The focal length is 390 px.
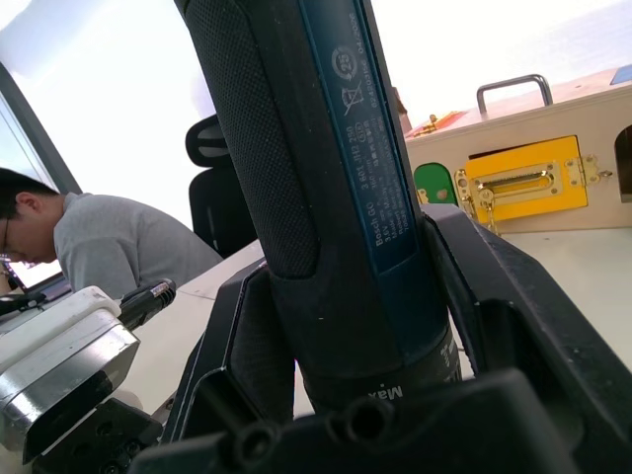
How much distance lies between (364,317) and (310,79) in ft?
0.147

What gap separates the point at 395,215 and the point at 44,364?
0.104 meters

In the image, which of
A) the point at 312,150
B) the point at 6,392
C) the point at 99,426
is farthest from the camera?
the point at 99,426

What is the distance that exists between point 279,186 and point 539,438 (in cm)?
5.5

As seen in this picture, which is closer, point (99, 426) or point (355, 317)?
point (355, 317)

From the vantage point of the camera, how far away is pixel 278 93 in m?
0.065

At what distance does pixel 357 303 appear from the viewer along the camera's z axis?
2.92 inches

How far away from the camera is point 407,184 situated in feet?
0.249

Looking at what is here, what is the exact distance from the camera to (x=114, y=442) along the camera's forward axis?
133 mm

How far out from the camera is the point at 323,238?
0.235 ft

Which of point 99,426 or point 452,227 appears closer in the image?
point 452,227

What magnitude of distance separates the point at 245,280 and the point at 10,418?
7.9 cm

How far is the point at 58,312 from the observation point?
11.7 centimetres

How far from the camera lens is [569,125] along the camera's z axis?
1.092 ft

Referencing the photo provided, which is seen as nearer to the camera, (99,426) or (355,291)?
(355,291)

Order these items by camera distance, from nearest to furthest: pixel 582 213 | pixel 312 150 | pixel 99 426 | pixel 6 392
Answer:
pixel 312 150 < pixel 6 392 < pixel 99 426 < pixel 582 213

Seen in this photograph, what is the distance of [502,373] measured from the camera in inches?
2.40

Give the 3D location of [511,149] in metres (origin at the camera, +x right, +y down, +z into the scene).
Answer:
(0.186, -0.080, 0.367)

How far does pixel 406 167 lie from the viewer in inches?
2.98

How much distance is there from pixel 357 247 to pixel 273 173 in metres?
0.021

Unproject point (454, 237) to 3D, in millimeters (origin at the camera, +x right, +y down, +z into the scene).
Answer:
(25, 1, 71)

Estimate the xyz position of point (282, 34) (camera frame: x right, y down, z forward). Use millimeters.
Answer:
(-6, -33, 63)

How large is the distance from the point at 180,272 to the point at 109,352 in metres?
0.889
